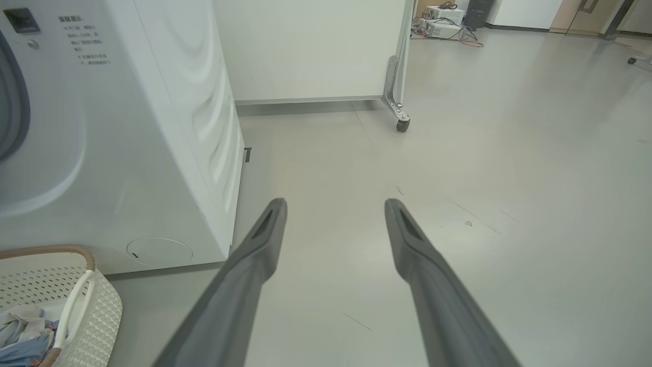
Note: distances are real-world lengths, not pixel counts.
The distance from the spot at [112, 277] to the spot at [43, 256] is 6 inches.
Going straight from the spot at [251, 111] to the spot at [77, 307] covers 38 inches.
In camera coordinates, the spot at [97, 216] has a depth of 15 inches.
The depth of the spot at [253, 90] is 39 inches.
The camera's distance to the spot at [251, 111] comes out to 46 inches.
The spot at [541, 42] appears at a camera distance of 97 inches.
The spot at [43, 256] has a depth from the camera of 16 inches.
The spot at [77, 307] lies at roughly 19 inches from the camera.
